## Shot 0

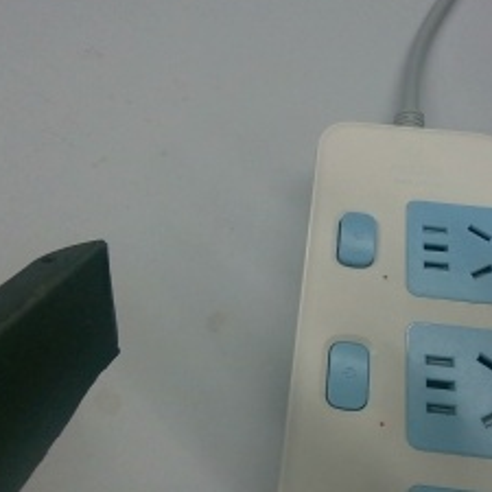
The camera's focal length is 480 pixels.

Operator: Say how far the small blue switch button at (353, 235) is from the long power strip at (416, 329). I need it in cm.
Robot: 3.4 cm.
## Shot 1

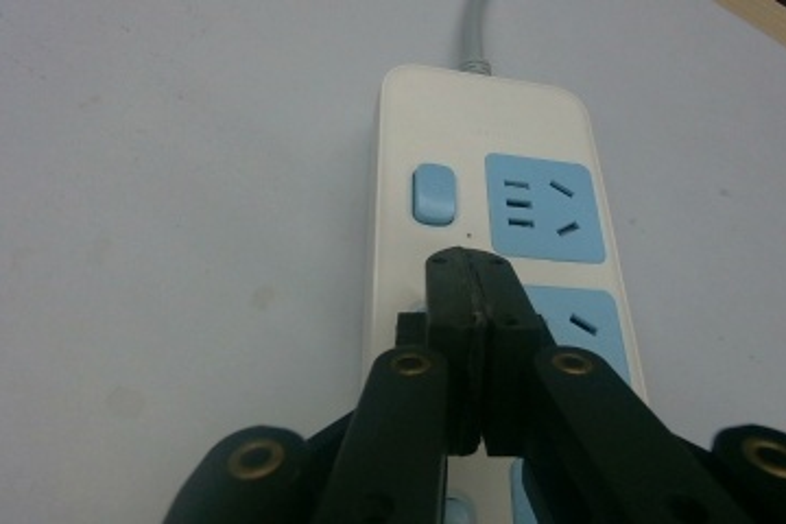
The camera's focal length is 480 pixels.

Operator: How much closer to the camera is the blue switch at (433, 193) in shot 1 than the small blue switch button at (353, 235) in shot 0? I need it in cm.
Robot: 2.1 cm.
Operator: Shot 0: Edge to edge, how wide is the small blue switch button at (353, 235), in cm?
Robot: 1.2 cm.
